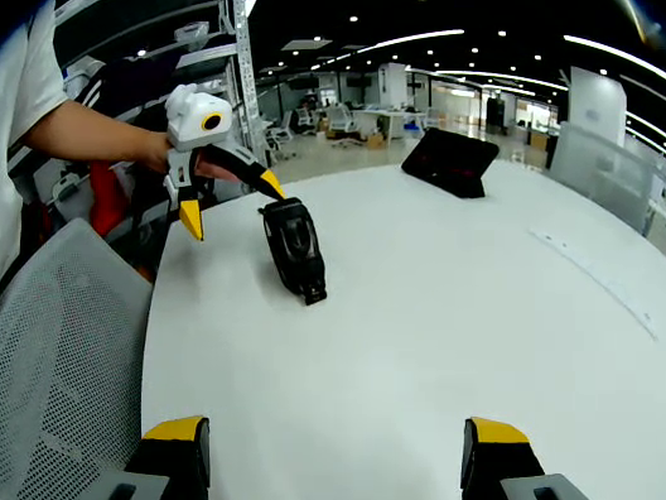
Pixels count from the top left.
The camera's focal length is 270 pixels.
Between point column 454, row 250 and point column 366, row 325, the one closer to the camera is point column 366, row 325.
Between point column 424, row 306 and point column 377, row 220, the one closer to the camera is point column 424, row 306.
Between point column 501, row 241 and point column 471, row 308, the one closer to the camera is point column 471, row 308.
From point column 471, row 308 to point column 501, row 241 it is 16.6 cm.
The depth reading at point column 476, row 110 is 465.2 cm.
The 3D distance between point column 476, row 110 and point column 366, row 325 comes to 624.5 cm.
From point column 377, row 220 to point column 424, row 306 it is 19.1 cm.
